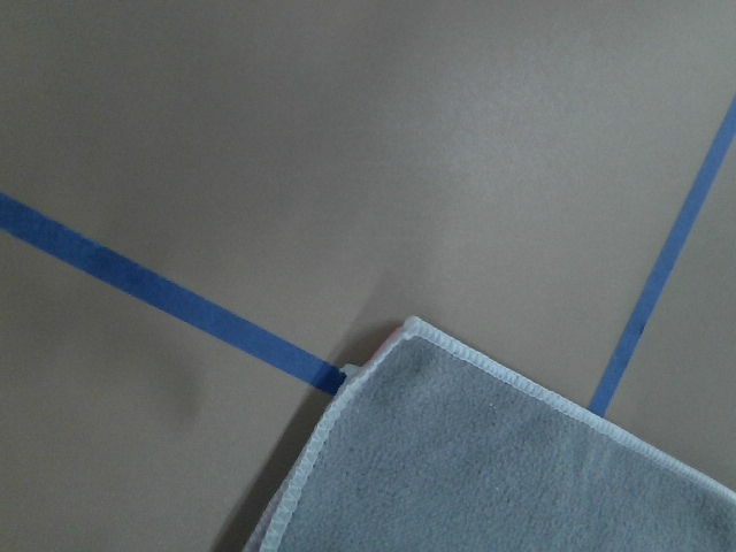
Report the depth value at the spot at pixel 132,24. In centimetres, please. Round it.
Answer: 17 centimetres
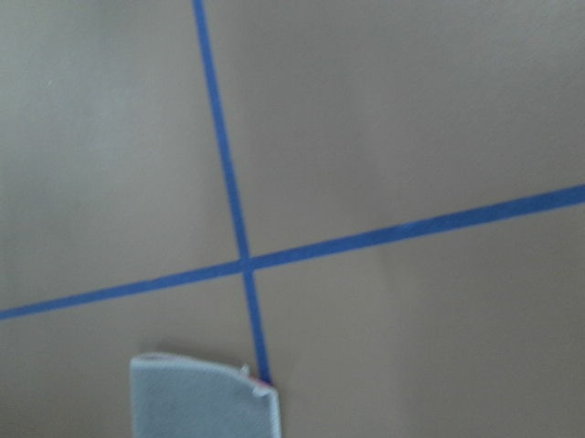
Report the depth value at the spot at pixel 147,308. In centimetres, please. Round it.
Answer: 37 centimetres
